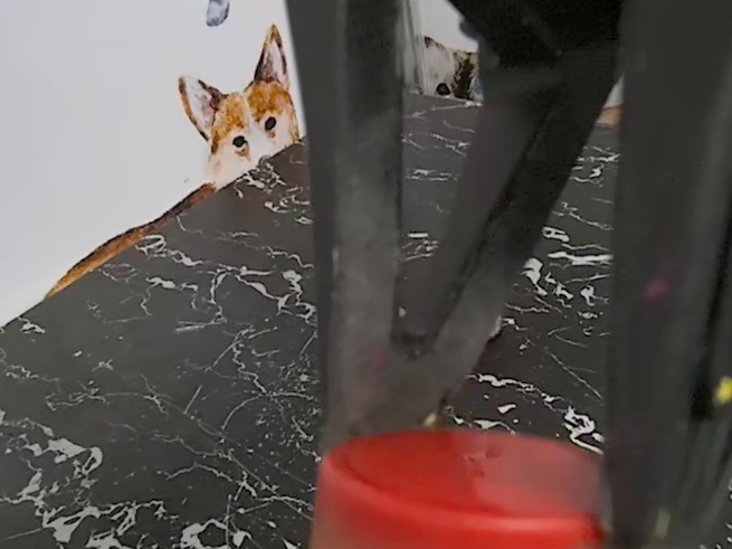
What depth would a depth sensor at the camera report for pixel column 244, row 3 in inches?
32.5 inches

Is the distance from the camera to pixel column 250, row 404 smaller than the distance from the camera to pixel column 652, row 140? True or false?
False

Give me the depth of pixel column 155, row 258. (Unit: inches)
27.5 inches

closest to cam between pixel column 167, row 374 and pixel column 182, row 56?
Pixel column 167, row 374

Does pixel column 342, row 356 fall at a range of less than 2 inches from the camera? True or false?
False

